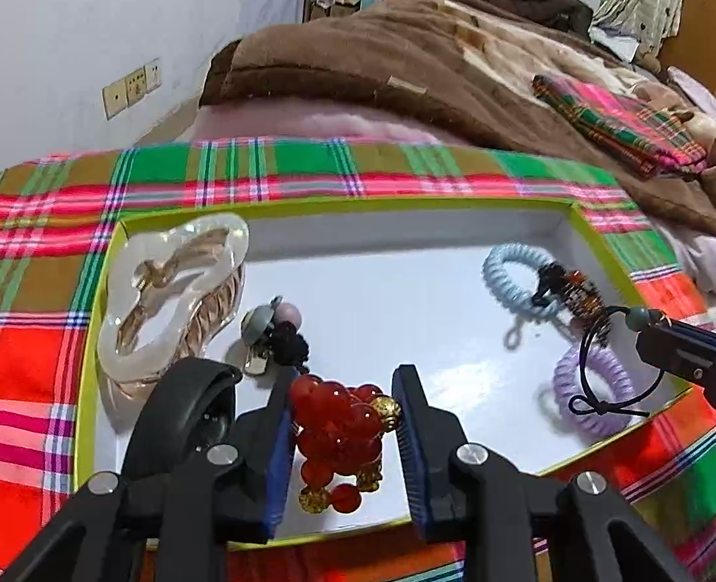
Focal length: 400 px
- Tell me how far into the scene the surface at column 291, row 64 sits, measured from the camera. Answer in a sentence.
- The camera sees the surface at column 291, row 64 at a depth of 36.2 centimeters.
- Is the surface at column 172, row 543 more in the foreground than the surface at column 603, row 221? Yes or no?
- yes
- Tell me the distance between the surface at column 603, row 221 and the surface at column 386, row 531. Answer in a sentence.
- The straight-line distance between the surface at column 603, row 221 and the surface at column 386, row 531 is 29.7 centimeters.
